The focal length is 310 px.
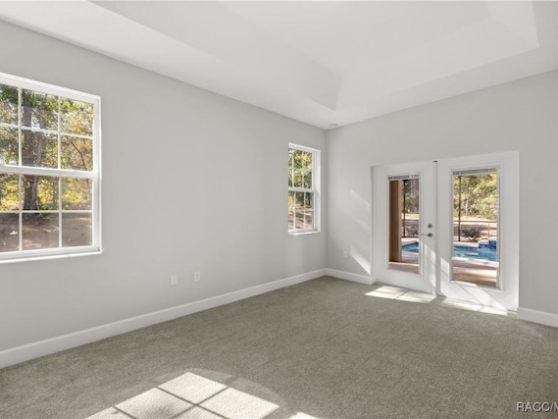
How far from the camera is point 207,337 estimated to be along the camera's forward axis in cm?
309

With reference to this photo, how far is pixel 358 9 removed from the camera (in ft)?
9.55

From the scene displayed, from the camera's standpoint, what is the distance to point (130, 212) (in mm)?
3264

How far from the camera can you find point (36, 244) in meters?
2.75

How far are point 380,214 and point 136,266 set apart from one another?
3805 mm

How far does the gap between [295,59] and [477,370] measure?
3.65 m

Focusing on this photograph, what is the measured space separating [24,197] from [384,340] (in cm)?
359

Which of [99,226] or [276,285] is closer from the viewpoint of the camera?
[99,226]

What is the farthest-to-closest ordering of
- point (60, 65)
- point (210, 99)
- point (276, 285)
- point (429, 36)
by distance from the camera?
point (276, 285)
point (210, 99)
point (429, 36)
point (60, 65)

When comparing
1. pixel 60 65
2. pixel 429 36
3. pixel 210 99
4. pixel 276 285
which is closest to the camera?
pixel 60 65

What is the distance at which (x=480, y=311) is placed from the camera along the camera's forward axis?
3894 millimetres

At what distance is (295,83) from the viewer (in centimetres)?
388

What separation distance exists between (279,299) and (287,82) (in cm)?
290

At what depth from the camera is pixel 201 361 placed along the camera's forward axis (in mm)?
2608

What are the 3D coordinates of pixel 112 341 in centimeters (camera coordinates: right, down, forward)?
(-162, 129, 296)

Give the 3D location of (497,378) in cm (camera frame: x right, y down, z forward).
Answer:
(167, 129, 237)

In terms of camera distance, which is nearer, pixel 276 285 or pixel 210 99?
pixel 210 99

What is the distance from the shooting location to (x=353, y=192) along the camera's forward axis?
17.9ft

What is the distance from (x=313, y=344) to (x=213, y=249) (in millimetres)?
1805

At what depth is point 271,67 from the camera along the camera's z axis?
355cm

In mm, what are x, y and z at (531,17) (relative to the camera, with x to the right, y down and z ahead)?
(2198, -1678, 2704)

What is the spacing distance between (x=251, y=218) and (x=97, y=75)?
253 cm

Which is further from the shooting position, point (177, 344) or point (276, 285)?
point (276, 285)
